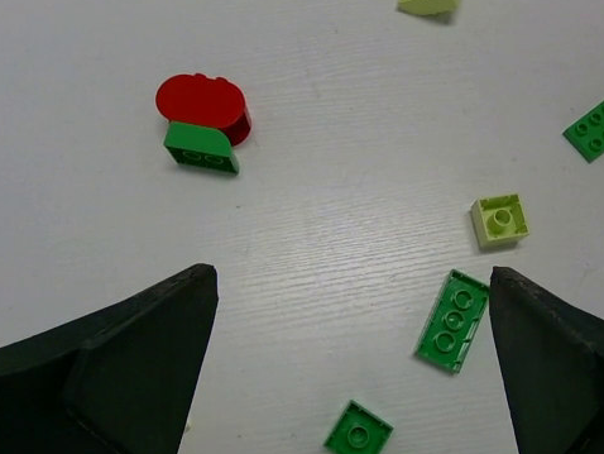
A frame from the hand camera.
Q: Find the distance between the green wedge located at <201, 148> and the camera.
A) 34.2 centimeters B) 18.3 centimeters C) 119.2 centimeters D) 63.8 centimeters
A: A
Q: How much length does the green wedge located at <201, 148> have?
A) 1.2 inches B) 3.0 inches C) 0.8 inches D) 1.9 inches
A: D
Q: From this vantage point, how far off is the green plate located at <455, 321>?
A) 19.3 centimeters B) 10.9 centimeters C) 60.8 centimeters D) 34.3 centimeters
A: D
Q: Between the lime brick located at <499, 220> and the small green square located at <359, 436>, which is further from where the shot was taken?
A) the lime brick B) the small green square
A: A
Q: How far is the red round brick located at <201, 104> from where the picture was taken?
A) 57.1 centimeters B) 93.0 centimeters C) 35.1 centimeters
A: C
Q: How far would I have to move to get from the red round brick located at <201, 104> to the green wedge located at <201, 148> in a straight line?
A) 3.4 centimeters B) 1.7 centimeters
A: A
